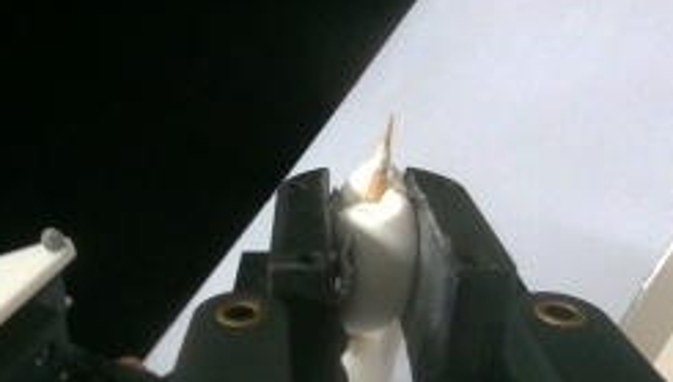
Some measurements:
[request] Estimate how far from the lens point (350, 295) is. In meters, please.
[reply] 0.096 meters
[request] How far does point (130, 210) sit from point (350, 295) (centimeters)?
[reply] 102.9 centimeters
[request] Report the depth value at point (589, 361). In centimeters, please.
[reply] 6.3 centimeters
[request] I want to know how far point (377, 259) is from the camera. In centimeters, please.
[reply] 9.6 centimeters
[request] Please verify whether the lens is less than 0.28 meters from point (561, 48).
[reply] no
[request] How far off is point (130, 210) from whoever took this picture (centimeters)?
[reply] 105.6 centimeters
